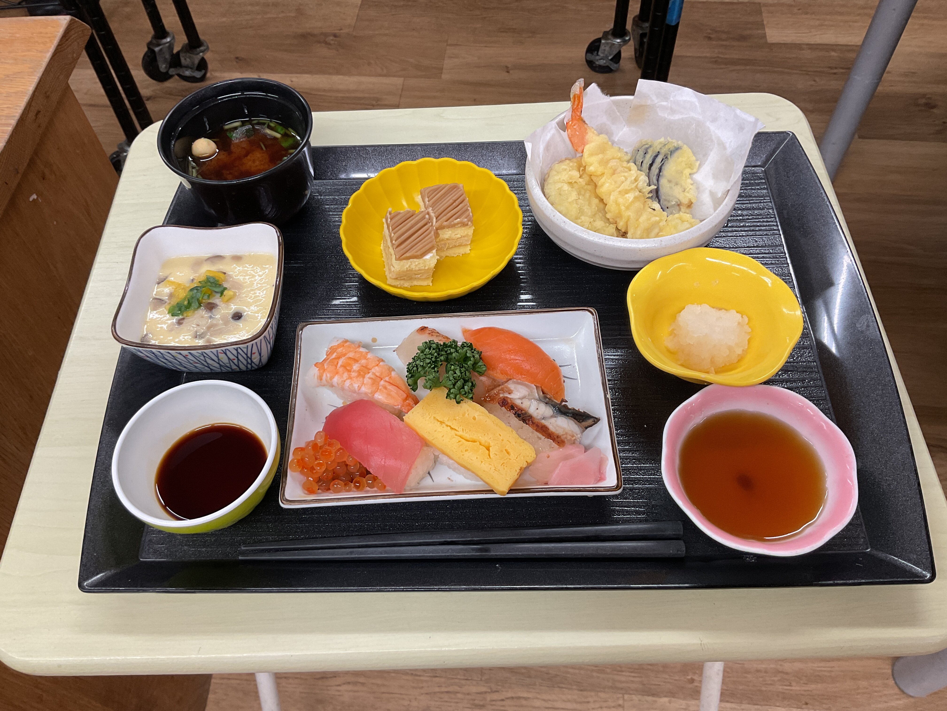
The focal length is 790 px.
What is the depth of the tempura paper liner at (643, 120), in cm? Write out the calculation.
Opposite edges: (524, 139), (730, 186)
True span ~ 13.2 cm
Span in the image = sqrt((730 - 524)**2 + (186 - 139)**2) = 211 px
Distance = focal length * true span / span in the image = 790 * 13.2 / 211 = 49.4 cm
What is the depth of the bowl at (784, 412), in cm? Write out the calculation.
Opposite edges: (662, 469), (856, 469)
True span ~ 9.9 cm
Span in the image = 856 - 662 = 194 px
Distance = focal length * true span / span in the image = 790 * 9.9 / 194 = 40.3 cm
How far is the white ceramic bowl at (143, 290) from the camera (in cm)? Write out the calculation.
Opposite edges: (114, 314), (279, 313)
True span ~ 9.7 cm
Span in the image = sqrt((279 - 114)**2 + (314 - 313)**2) = 165 px
Distance = focal length * true span / span in the image = 790 * 9.7 / 165 = 46.4 cm
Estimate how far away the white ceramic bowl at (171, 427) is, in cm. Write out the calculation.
Opposite edges: (112, 457), (279, 457)
True span ~ 8.8 cm
Span in the image = 279 - 112 = 167 px
Distance = focal length * true span / span in the image = 790 * 8.8 / 167 = 41.6 cm
